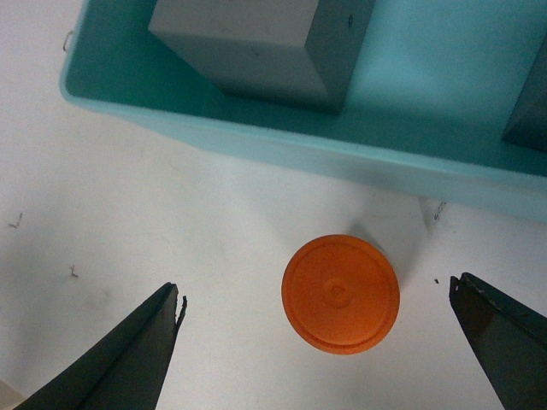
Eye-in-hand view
Find the distance between the point at <124, 333> and the camera. Measure in centimetres. -> approx. 7.6 cm
Where along the depth axis is the point at <110, 231>, counting from the camera in centimetres? -> approx. 27.1 cm
Could you estimate how far the point at <148, 156> is from the camera in centimetres? -> approx. 26.8 cm
In this picture, how far from the camera is the point at <69, 356> in centimetres? -> approx. 27.0 cm
the depth at the point at <135, 367> in centimetres? -> approx. 7.5 cm
i need the depth for the point at <454, 166>
Measure in centimetres. -> approx. 10.4 cm
